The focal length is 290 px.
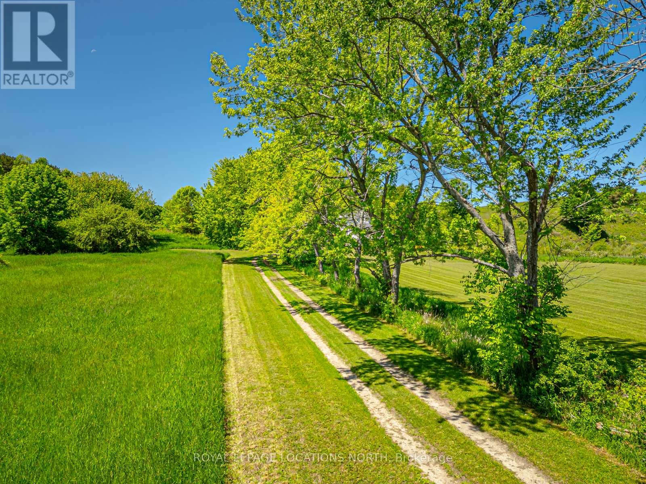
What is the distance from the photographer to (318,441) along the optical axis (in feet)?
19.3

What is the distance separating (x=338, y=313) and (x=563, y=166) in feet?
38.0

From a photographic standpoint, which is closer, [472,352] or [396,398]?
[396,398]

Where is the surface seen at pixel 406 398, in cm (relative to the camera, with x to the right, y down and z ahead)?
(218, 409, 758)

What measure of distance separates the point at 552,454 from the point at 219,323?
11.7m

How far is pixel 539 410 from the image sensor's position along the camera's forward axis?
7.00 metres

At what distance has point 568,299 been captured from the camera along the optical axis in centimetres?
2216

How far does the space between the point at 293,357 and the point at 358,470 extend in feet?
17.2

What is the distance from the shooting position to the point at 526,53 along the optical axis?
6828 mm

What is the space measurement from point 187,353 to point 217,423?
13.9 ft

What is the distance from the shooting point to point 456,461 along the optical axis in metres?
5.38

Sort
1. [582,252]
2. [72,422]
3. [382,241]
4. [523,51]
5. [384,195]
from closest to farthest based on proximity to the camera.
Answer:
1. [72,422]
2. [523,51]
3. [582,252]
4. [382,241]
5. [384,195]

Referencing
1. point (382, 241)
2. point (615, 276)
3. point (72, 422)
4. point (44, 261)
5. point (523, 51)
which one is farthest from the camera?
point (615, 276)

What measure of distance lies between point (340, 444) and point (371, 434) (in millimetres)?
730

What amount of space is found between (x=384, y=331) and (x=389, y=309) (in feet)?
5.47

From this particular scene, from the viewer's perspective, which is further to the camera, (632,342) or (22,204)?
(22,204)

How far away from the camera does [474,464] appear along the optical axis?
5.30 meters

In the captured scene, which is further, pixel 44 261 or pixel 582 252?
pixel 44 261

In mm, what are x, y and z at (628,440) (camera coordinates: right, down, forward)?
(5776, 3765, 5496)

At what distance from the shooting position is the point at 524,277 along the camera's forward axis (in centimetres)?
784

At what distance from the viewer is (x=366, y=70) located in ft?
36.7

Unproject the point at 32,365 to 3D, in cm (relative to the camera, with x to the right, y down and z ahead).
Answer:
(-839, 358, 839)

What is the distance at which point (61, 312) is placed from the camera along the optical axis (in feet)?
43.0
